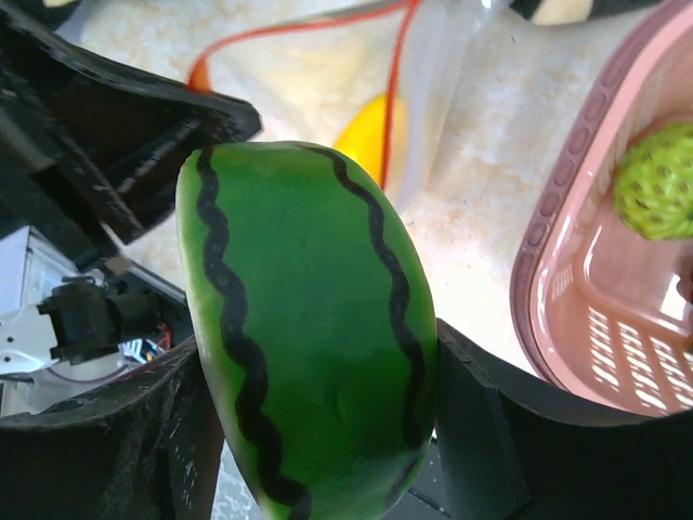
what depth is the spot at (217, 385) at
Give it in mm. The depth is 96 mm.
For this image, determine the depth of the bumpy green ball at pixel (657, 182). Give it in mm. 251 mm.
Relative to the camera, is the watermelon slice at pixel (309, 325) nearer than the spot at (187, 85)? Yep
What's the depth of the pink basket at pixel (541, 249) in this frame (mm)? About 196 mm.
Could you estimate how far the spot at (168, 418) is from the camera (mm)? Roughly 80 mm.
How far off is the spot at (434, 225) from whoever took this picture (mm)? The spot at (434, 225) sits about 395 mm away.
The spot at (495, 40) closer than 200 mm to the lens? Nope
